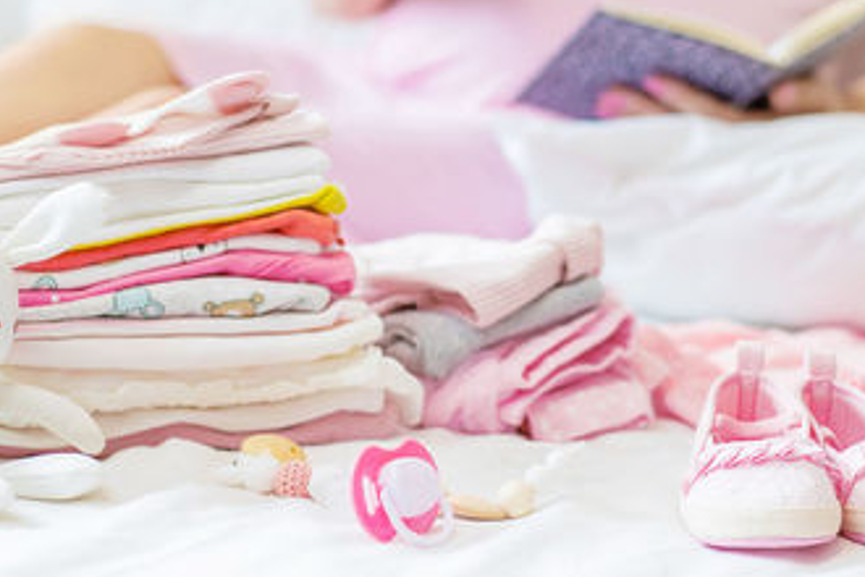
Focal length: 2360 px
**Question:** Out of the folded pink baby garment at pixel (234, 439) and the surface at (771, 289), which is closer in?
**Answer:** folded pink baby garment at pixel (234, 439)

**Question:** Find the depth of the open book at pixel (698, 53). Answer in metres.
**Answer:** 1.631

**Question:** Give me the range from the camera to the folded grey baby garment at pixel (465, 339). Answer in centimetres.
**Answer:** 130.8

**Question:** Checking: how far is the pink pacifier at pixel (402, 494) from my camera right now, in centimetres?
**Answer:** 106.6

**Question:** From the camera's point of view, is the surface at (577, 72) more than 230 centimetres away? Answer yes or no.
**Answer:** No

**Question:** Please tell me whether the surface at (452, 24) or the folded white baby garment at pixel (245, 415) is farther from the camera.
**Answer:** surface at (452, 24)

